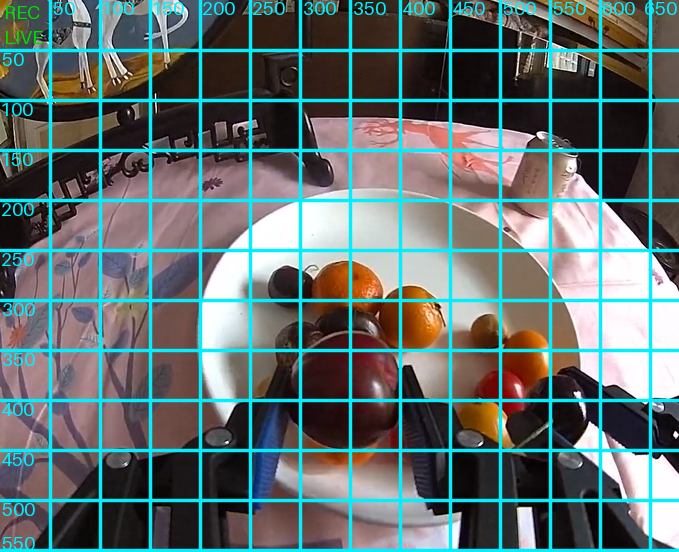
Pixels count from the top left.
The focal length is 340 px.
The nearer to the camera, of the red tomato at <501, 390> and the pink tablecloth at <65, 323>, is the red tomato.
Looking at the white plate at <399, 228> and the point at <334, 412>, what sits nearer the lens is the point at <334, 412>.
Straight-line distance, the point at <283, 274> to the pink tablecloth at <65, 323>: 19.6 centimetres.
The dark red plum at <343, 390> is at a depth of 9.9 centimetres.
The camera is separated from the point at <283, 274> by 22.4 centimetres.
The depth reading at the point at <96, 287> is 24.1 centimetres.
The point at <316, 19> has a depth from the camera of 77.5 centimetres.
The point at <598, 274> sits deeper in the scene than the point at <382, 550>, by 14.5 centimetres.
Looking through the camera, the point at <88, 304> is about 22.9 centimetres away.
